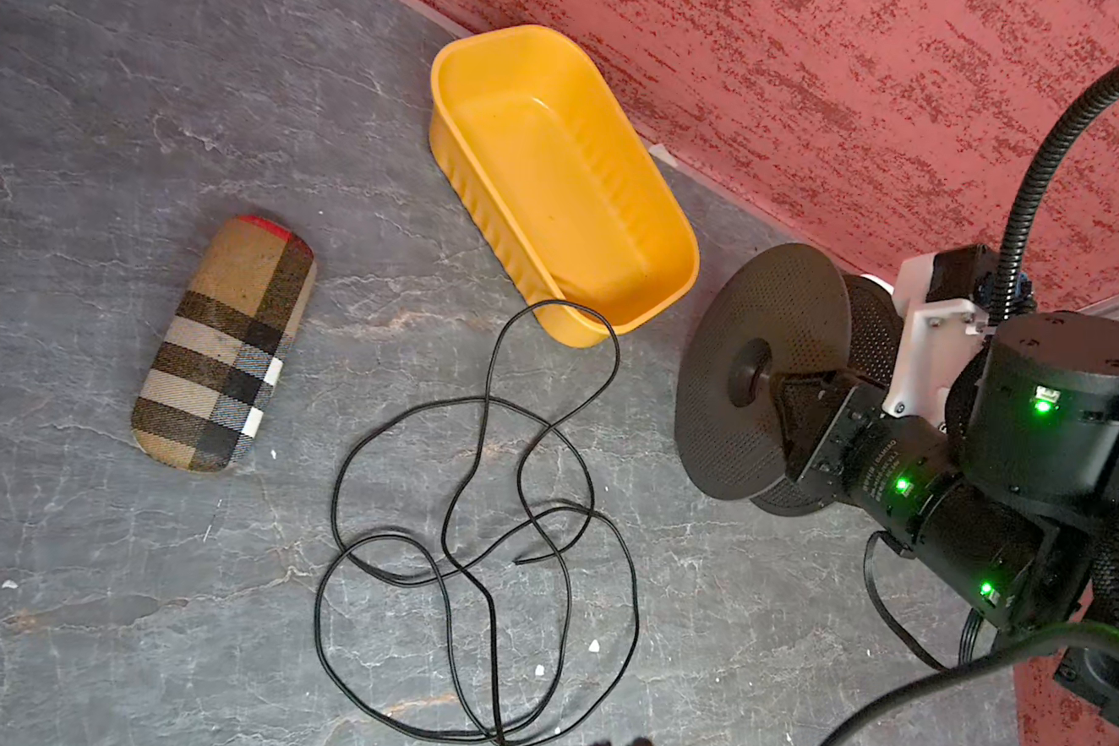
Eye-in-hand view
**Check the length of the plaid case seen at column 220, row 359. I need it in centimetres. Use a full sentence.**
Lengthwise, the plaid case seen at column 220, row 359 comes in at around 15.6 centimetres.

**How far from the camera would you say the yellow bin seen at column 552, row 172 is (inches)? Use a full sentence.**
From the viewpoint of this photo, the yellow bin seen at column 552, row 172 is 21.0 inches away.

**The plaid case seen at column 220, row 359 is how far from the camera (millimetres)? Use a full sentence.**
Relative to the camera, the plaid case seen at column 220, row 359 sits at a depth of 339 millimetres.

